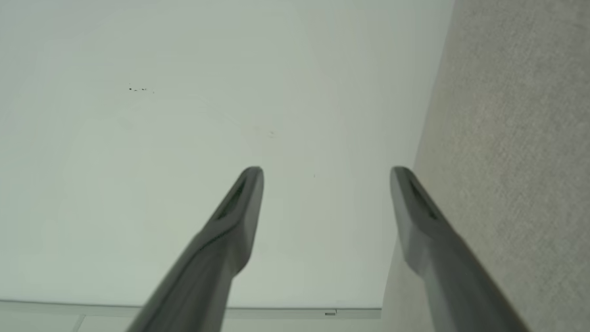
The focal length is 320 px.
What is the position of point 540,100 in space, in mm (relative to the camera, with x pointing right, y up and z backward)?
(149, 40, -180)

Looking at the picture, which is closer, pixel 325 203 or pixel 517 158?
pixel 517 158

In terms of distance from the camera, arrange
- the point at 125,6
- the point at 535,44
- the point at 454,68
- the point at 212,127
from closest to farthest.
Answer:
the point at 535,44
the point at 454,68
the point at 125,6
the point at 212,127

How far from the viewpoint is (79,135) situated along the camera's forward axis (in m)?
0.730

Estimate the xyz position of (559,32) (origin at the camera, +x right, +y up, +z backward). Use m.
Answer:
(0.149, 0.076, -0.164)

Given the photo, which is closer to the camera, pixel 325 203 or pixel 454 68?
pixel 454 68

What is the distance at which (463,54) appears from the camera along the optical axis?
11.63 inches

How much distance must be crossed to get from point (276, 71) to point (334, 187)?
0.299 metres

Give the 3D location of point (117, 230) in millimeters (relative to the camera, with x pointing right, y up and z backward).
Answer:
(-479, -174, -910)

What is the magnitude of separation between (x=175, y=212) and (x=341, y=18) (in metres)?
0.617

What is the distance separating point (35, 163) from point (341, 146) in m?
0.717

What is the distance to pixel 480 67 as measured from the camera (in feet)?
0.838

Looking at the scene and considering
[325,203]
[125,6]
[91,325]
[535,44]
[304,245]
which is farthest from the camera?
[91,325]

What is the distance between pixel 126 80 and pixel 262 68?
0.270 meters

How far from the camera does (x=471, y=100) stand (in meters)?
0.270

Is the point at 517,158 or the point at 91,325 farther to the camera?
the point at 91,325

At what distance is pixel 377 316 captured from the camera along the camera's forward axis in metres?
1.022

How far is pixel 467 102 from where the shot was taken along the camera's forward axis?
27.8 cm

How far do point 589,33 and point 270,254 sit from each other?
0.861 metres

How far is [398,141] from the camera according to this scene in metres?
0.653

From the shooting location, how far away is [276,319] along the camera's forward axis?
1.053 m

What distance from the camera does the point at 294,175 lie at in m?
0.736

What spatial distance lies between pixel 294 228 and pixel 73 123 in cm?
54.9
